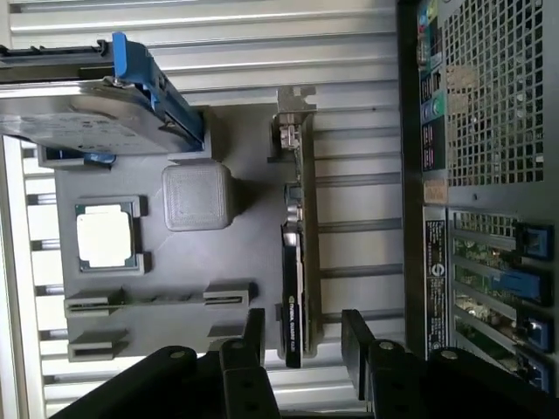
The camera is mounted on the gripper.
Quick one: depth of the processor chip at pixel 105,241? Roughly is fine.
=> 27 cm.
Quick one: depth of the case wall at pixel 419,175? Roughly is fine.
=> 27 cm.
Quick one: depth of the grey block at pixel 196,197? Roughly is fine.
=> 15 cm.
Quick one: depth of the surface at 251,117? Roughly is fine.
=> 28 cm.
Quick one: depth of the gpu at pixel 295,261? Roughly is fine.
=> 22 cm.
